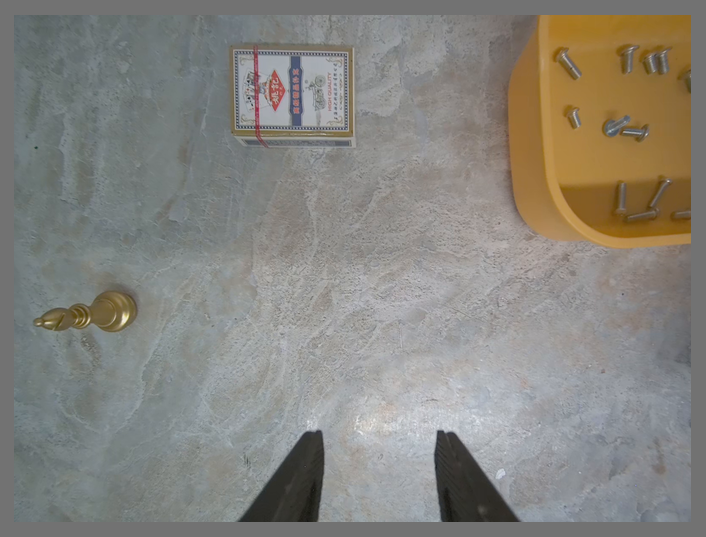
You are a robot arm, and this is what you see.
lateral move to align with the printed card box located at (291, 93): left by 63 mm
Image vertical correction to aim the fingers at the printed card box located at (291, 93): up
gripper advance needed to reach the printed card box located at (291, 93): 172 mm
